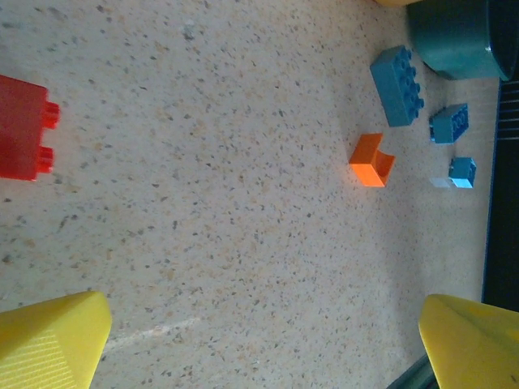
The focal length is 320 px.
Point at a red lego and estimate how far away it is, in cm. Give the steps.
Position in the image: (24, 128)
Edges: (30, 83), (30, 180)
Apparent size = 180 − 83 = 97 px
True size ≈ 3.1 cm
Distance from the camera = focal length × true size / apparent size = 320 × 3.1 / 97 = 10.2 cm
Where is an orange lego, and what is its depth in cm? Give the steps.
Position in the image: (371, 160)
Edges: (363, 184), (382, 133)
Apparent size = √((382 − 363)² + (184 − 133)²) = 54 px
True size ≈ 4.4 cm
Distance from the camera = focal length × true size / apparent size = 320 × 4.4 / 54 = 26.1 cm
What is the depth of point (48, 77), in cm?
11.6
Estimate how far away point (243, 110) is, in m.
0.179
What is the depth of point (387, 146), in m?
0.298
